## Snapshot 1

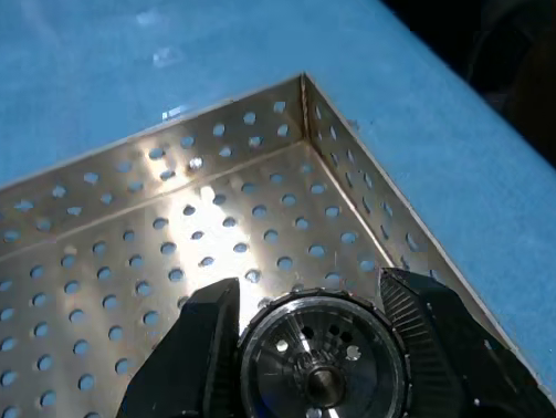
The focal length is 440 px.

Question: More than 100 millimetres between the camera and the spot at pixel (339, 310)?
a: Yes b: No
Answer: b: No

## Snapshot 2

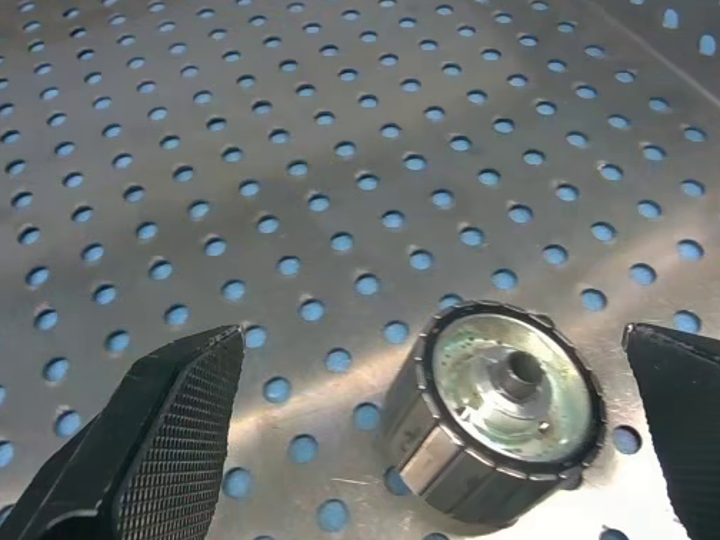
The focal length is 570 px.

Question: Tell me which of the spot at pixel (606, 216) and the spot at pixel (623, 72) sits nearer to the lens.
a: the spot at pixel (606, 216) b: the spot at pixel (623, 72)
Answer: a: the spot at pixel (606, 216)

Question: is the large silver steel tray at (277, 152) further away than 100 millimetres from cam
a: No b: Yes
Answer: b: Yes

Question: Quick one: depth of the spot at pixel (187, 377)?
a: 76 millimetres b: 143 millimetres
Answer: a: 76 millimetres

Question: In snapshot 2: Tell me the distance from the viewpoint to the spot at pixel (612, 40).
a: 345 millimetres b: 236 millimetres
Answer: b: 236 millimetres

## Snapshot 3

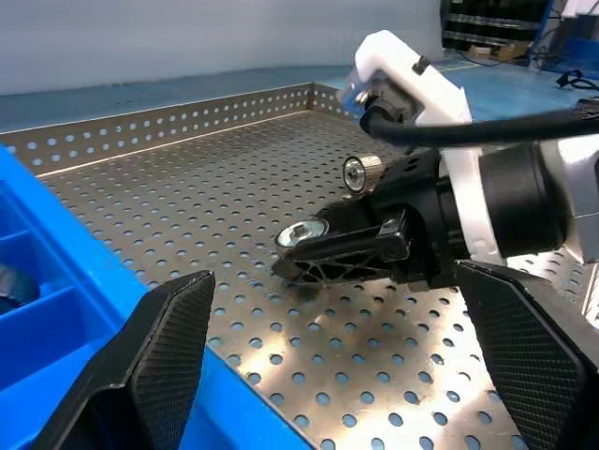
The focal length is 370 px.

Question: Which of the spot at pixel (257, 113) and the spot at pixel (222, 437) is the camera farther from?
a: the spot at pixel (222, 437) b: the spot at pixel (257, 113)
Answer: b: the spot at pixel (257, 113)

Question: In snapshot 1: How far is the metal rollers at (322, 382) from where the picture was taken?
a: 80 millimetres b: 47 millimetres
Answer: a: 80 millimetres

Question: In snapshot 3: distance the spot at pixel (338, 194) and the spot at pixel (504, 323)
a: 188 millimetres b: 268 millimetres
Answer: b: 268 millimetres

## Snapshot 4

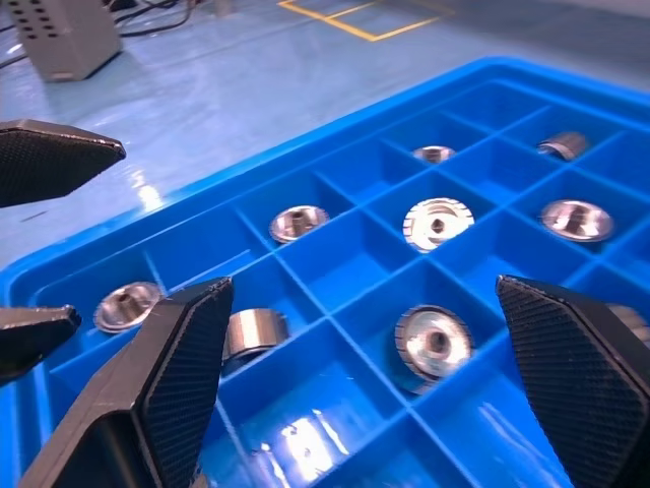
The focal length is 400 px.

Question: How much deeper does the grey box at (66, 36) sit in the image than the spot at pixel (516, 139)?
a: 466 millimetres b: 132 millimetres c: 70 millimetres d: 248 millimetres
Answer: d: 248 millimetres

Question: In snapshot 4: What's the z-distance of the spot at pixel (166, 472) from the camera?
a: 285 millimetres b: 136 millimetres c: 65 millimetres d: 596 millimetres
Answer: c: 65 millimetres

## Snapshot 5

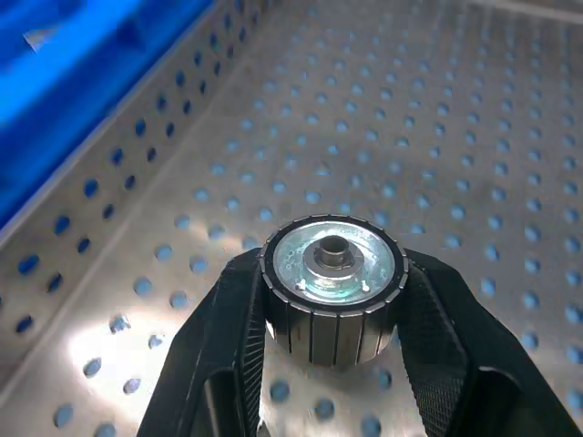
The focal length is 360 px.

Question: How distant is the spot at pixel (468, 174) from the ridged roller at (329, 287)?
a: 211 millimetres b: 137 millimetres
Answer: b: 137 millimetres

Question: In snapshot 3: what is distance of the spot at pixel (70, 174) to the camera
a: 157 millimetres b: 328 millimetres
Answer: b: 328 millimetres

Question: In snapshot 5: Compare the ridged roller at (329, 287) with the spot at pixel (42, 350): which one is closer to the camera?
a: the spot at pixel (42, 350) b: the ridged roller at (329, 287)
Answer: b: the ridged roller at (329, 287)

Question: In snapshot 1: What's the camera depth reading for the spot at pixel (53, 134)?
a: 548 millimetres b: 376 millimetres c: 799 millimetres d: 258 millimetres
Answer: d: 258 millimetres

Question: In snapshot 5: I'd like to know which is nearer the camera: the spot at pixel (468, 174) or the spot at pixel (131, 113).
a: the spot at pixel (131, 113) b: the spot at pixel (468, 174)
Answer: a: the spot at pixel (131, 113)

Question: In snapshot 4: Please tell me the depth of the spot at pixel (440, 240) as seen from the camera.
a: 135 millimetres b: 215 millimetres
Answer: b: 215 millimetres

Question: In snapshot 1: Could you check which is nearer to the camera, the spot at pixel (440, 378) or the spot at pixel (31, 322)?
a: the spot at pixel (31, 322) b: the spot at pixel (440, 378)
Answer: b: the spot at pixel (440, 378)

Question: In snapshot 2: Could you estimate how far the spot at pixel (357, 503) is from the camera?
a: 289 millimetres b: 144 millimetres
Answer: b: 144 millimetres

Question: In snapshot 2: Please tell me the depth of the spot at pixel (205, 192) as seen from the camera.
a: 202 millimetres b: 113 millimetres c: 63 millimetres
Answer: a: 202 millimetres

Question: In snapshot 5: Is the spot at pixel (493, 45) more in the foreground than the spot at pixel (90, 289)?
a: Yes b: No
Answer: b: No

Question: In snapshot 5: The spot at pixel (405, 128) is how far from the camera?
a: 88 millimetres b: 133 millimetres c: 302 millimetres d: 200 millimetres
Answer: d: 200 millimetres

